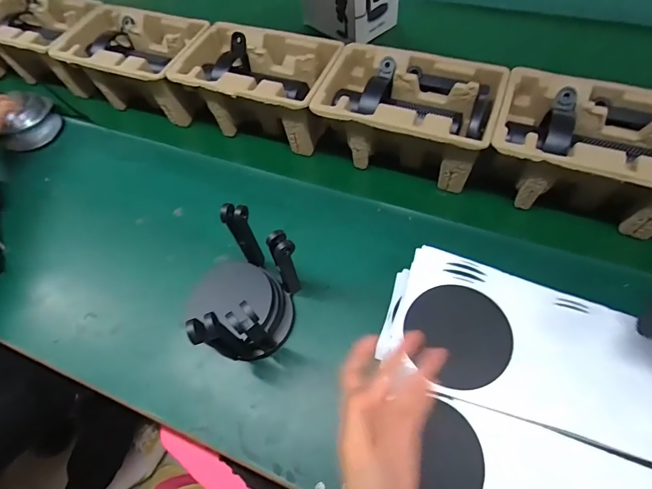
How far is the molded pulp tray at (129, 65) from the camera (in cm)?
65.4
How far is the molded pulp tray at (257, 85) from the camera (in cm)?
59.8
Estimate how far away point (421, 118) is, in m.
0.490
